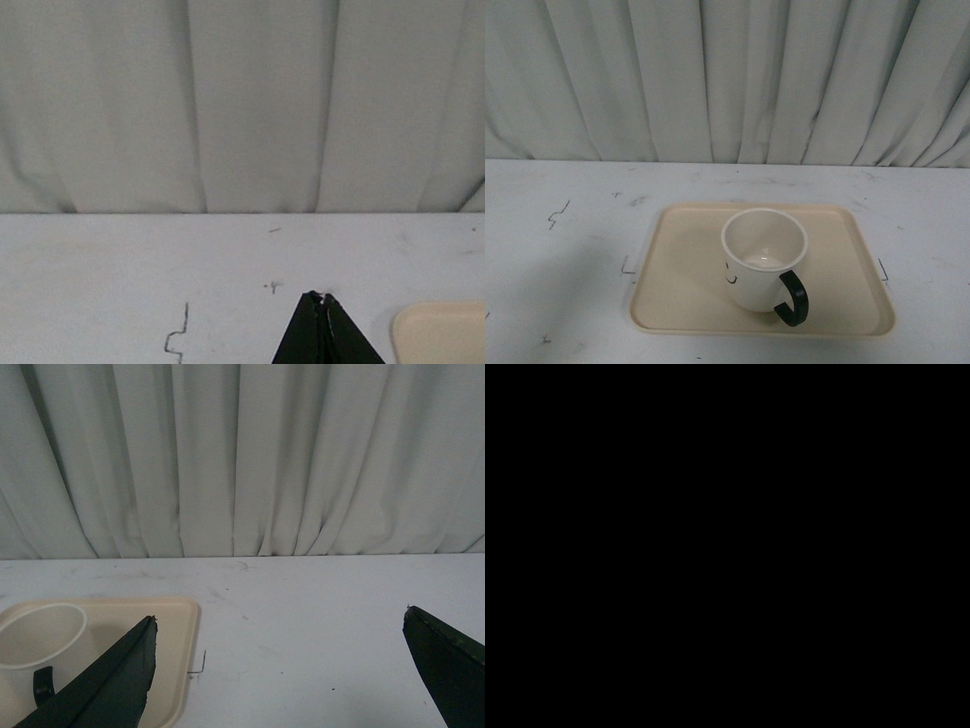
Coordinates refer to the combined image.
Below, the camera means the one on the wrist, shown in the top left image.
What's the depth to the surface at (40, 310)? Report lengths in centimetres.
43.1 cm.
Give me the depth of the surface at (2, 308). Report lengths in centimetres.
It's about 43.5 cm away.
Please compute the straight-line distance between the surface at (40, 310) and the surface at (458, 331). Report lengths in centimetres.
Somewhere around 35.7 cm.
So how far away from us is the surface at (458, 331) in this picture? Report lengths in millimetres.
The surface at (458, 331) sits about 396 mm away.
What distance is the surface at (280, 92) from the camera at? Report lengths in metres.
Maybe 0.421 m.
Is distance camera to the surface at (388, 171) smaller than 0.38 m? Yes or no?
no
